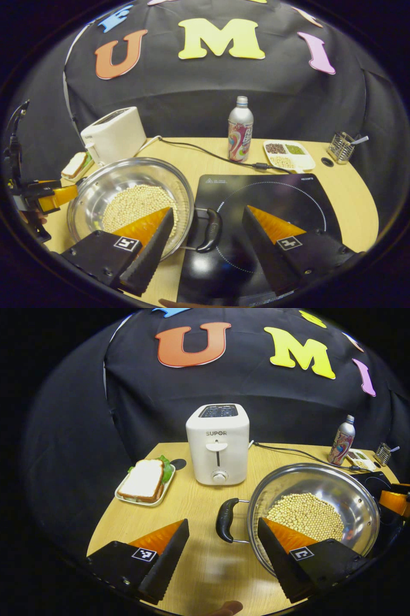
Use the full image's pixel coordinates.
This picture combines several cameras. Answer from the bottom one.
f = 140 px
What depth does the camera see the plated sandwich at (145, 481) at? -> Approximately 28.3 cm.
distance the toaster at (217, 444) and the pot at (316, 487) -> Approximately 23.6 cm.
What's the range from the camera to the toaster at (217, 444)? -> Approximately 22.9 cm.
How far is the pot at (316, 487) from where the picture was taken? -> Approximately 21.7 cm.
